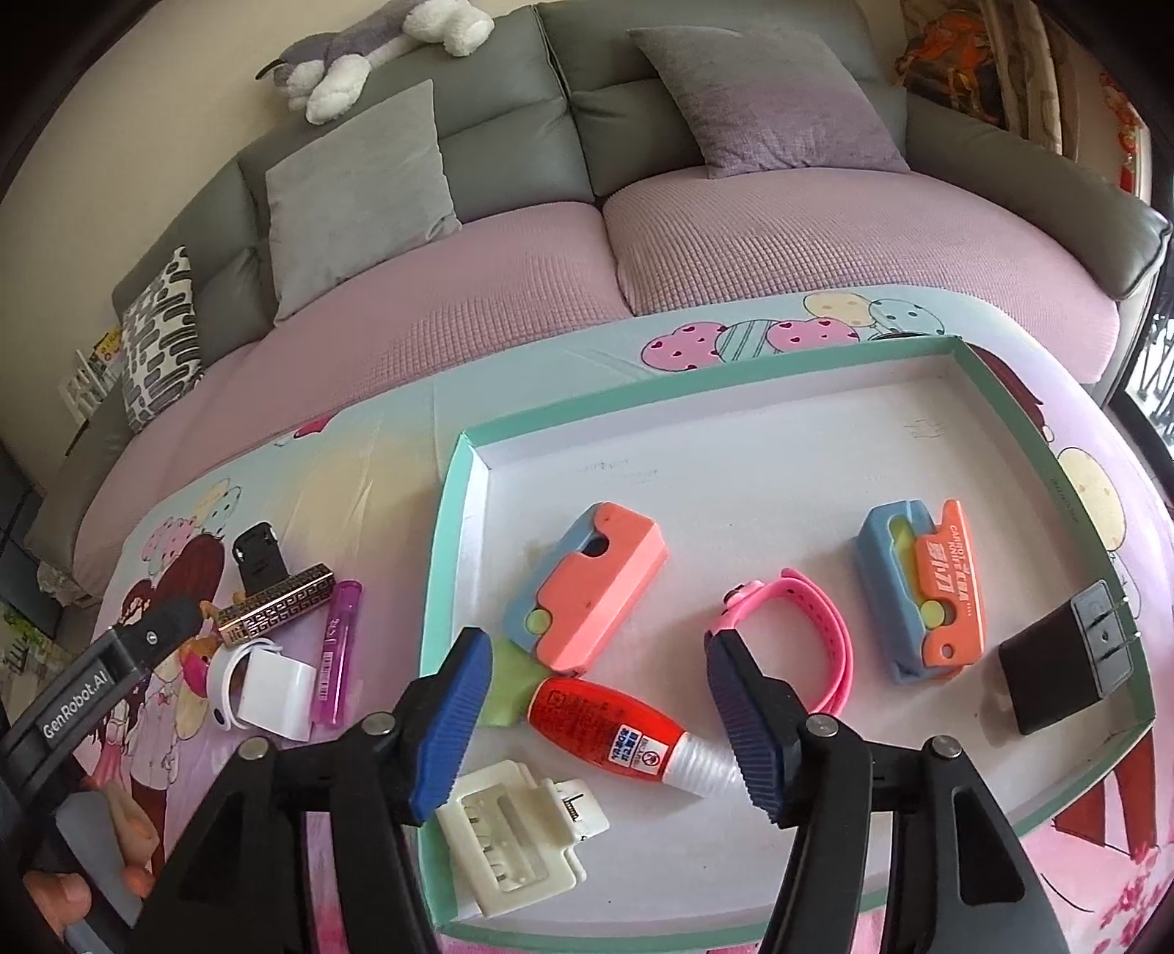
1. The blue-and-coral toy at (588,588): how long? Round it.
roughly 7 centimeters
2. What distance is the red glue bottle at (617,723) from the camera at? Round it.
roughly 14 centimeters
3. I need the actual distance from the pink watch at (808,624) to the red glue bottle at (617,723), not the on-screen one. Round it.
roughly 8 centimeters
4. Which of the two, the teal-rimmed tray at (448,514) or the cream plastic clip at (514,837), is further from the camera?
the teal-rimmed tray
